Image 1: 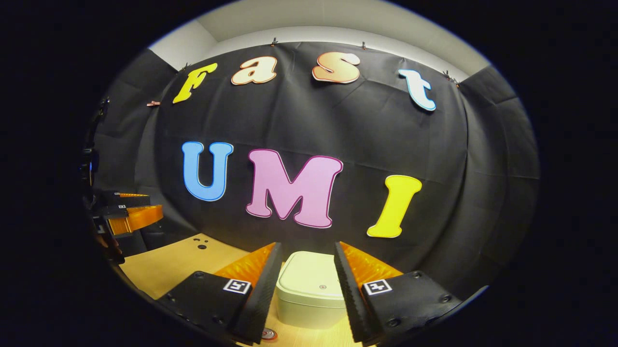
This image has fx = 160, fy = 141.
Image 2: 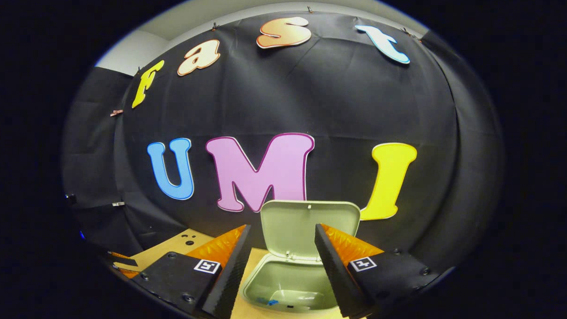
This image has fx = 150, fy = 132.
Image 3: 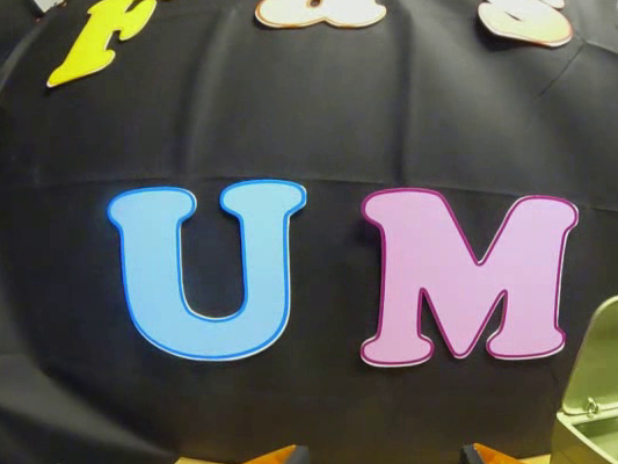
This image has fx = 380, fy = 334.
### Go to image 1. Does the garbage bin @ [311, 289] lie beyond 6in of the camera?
Yep

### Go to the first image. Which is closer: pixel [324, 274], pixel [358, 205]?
Pixel [324, 274]

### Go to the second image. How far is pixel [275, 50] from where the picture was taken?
14.4in

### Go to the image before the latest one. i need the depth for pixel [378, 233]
16.6in

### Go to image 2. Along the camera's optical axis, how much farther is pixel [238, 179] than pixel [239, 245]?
14.1in

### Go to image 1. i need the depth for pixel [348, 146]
19.9in

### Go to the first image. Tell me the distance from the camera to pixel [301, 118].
20.3in

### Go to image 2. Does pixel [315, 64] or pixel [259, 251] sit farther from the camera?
Pixel [259, 251]

